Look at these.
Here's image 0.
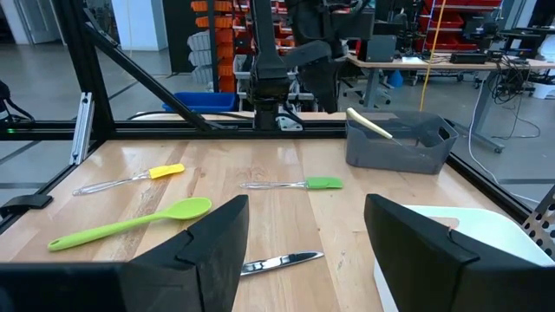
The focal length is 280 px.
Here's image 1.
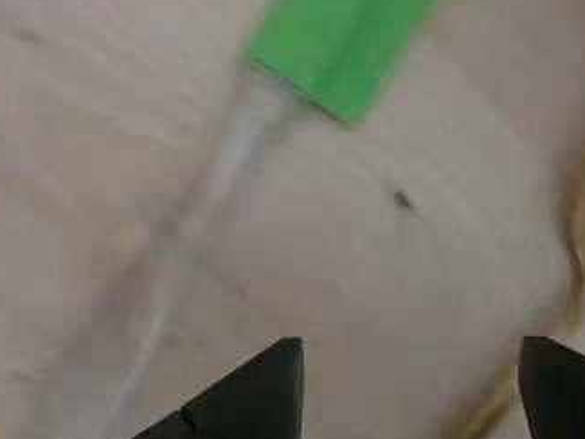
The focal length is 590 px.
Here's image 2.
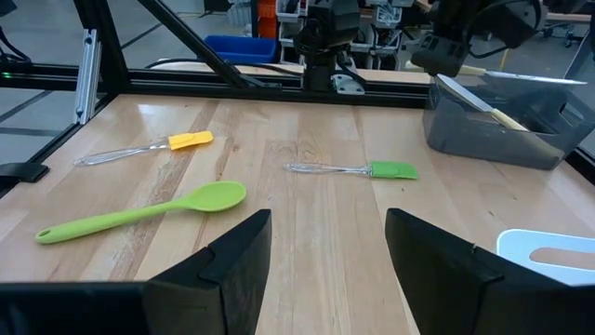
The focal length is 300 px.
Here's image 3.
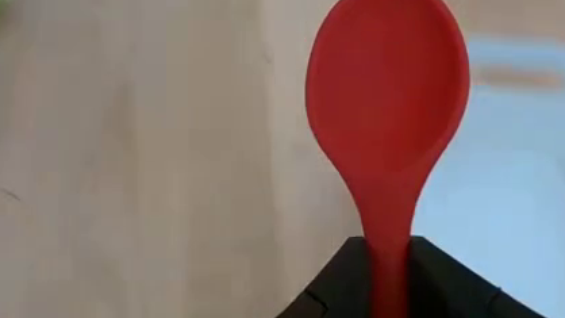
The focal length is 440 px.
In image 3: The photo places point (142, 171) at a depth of 9.5in.
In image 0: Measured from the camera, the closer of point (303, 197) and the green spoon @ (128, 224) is the green spoon @ (128, 224).
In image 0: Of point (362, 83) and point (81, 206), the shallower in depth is point (81, 206).
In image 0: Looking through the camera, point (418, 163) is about 20.2in away.
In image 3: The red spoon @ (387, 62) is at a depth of 4.5in.
